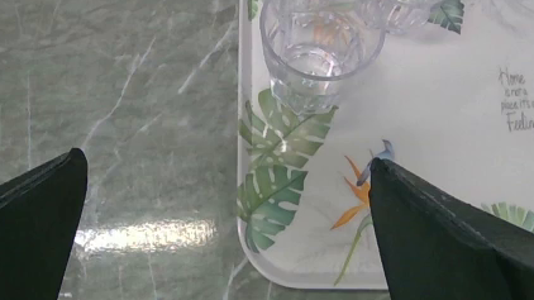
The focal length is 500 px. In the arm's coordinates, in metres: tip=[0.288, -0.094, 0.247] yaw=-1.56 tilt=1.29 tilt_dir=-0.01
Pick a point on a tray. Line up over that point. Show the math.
Tray: pixel (505, 101)
Spot straight below the gripper: (216, 258)
Error right in the image ≈ 0.235 m
Error up in the image ≈ 0.129 m
Image right, in the arm's axes = (cos(yaw), sin(yaw)) = (cos(-1.56), sin(-1.56)) = (0.011, -1.000)
Image up, in the arm's axes = (-sin(yaw), cos(yaw)) = (1.000, 0.011)
Move = error right × image right + error up × image up = 0.235 × (0.011, -1.000) + 0.129 × (1.000, 0.011) = (0.132, -0.234) m
New position = tip + move = (0.288, -0.094) + (0.132, -0.234) = (0.420, -0.328) m
Length of the move = √(0.132² + (-0.234)²) = 0.269 m
Lined up before the move (within 0.02 m)? 0.269 ≥ 0.02, so no
